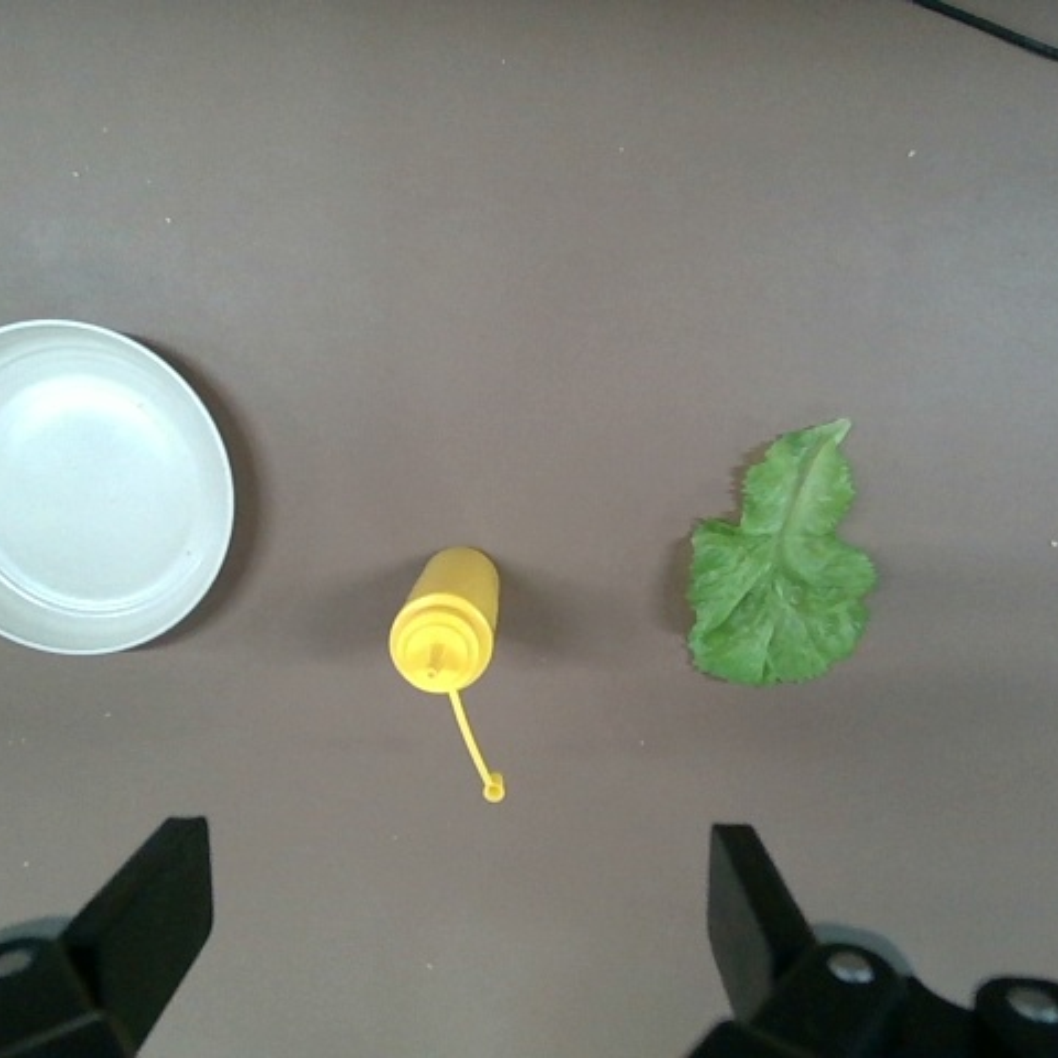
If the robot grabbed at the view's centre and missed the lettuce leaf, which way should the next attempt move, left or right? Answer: right
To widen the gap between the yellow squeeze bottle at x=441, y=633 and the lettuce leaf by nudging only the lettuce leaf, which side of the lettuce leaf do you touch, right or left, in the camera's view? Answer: left
